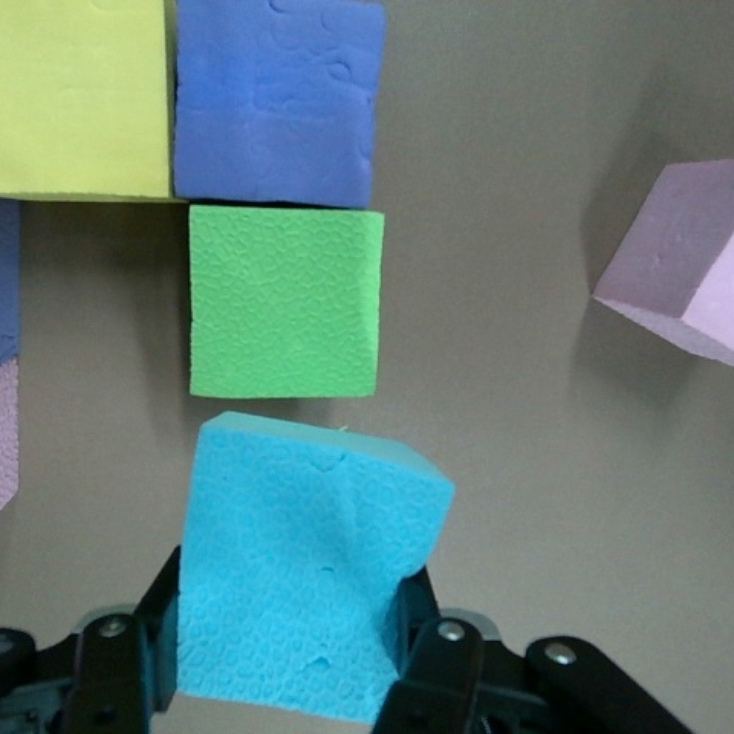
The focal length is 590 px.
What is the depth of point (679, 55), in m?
0.241
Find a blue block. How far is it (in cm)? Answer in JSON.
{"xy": [308, 523], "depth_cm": 13.1}
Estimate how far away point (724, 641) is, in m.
0.325
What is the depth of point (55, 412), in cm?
24.5
